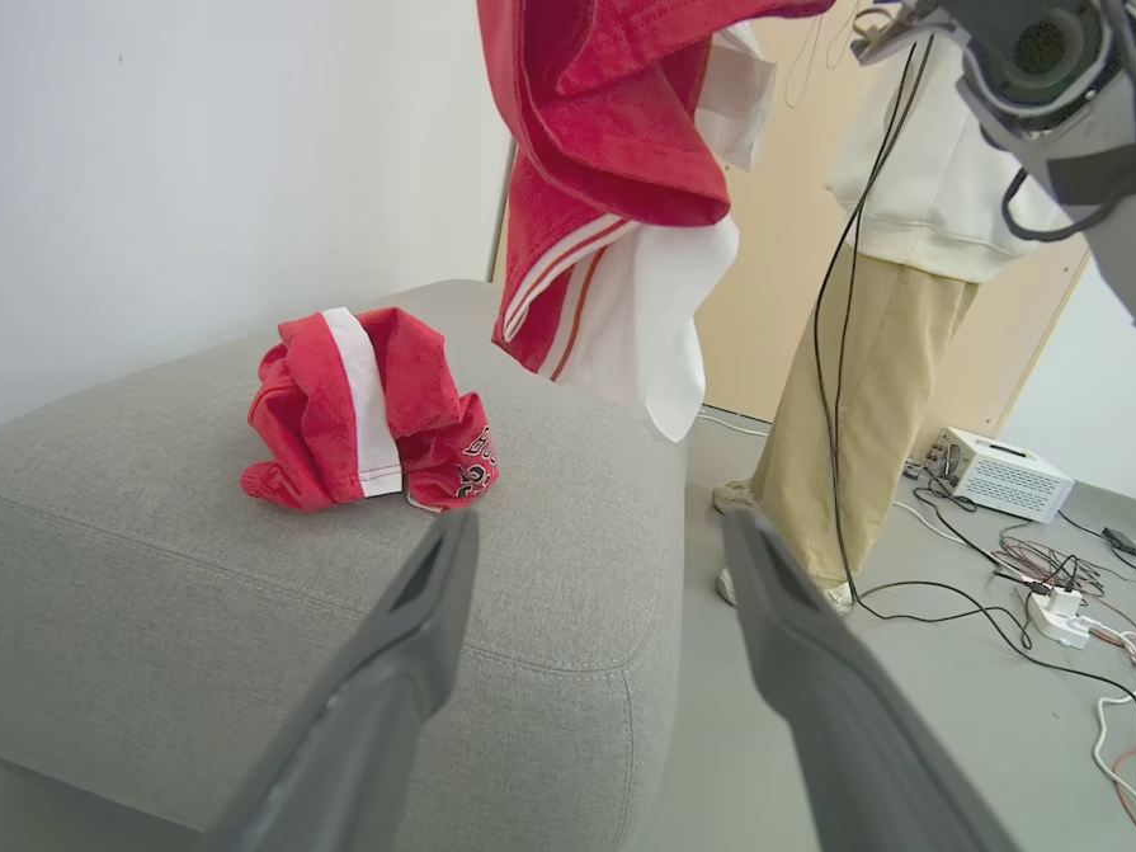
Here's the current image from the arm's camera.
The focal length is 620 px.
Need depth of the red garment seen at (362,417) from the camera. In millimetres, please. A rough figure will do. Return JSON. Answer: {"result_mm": 410}
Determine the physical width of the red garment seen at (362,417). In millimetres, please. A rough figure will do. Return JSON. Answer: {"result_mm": 147}
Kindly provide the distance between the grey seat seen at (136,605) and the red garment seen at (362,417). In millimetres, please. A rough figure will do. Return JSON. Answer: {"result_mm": 191}
